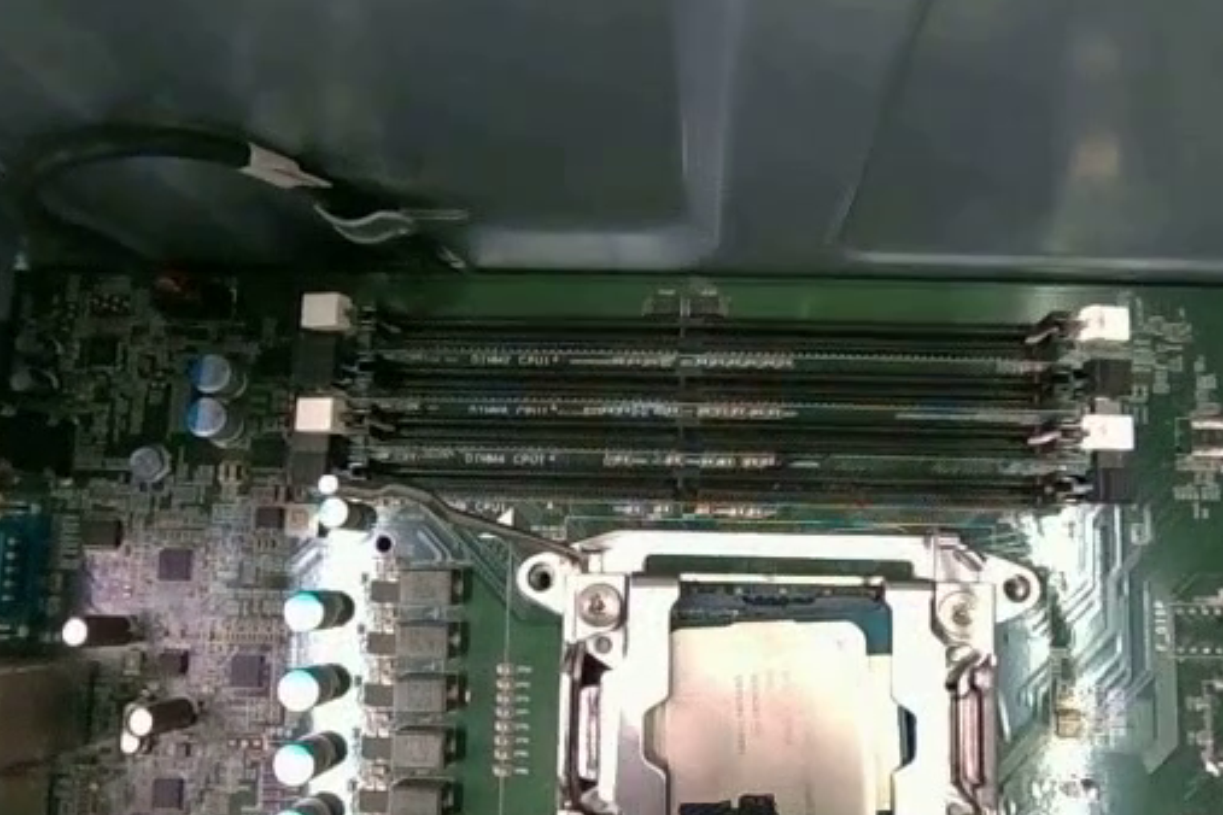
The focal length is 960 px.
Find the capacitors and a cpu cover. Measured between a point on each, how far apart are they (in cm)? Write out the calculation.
Capacitors: pixel (314, 685), depth ≈ 18.2 cm
Cpu cover: pixel (613, 722), depth ≈ 18.0 cm
Difference across the image ≈ 5.7 cm
Depth difference = 18.2 - 18.0 = 0.2 cm
Straight-line distance = √(difference across the image² + depth difference²) = √(5.7² + 0.2²) = 5.7 cm
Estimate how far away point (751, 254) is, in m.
0.191
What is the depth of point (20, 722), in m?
0.171
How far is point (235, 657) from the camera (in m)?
0.190
